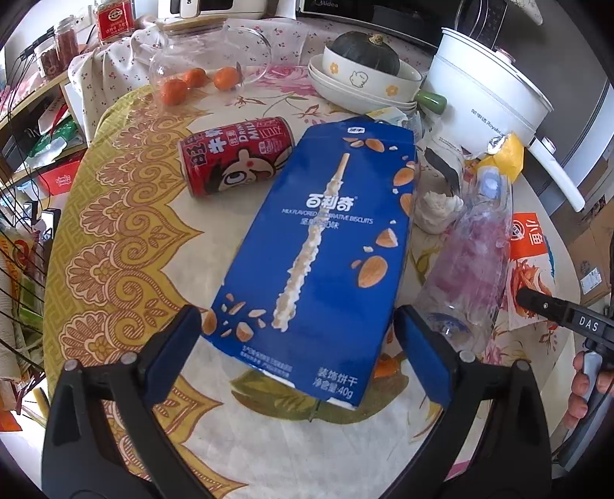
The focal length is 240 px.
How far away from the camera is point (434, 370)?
6.4cm

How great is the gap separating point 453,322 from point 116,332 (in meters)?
0.252

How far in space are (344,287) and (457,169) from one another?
170 mm

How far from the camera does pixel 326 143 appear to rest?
6.33 inches

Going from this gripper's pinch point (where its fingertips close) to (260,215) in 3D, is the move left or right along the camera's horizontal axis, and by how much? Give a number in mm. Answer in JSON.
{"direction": "left", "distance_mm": 22}

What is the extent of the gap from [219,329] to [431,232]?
19.0cm

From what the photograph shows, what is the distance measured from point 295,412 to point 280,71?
1.471 ft

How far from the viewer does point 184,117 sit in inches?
9.56

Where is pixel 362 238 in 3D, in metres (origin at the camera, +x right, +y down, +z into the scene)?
(0.031, -0.001, 0.110)

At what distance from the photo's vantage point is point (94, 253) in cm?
14.2

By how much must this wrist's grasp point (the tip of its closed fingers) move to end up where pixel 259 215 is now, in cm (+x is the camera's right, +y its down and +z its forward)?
(-2.2, -5.1, 1.3)

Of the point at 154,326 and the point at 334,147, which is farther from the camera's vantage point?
the point at 334,147

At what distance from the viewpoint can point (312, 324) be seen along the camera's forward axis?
96mm

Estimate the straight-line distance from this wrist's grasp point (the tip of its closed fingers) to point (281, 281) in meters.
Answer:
0.025

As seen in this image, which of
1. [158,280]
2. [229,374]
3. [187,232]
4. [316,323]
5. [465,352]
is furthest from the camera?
[187,232]

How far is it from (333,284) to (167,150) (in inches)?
8.60

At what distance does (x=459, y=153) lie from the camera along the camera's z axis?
177 millimetres

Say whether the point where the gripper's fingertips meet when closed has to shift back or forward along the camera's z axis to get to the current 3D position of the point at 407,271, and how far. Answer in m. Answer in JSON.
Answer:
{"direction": "forward", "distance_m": 0.041}

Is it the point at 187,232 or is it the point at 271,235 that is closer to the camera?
the point at 271,235

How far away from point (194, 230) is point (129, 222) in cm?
6.3

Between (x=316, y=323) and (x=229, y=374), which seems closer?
(x=316, y=323)

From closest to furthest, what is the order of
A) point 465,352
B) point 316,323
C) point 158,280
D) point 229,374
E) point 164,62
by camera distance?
1. point 465,352
2. point 316,323
3. point 229,374
4. point 158,280
5. point 164,62

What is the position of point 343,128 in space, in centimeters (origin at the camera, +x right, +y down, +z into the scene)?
(3.6, -8.8, 16.6)

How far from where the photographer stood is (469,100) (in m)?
0.220

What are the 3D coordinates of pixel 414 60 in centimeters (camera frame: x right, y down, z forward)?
(25.6, -39.4, 35.3)

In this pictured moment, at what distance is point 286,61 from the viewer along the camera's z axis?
34.7 cm

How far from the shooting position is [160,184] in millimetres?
185
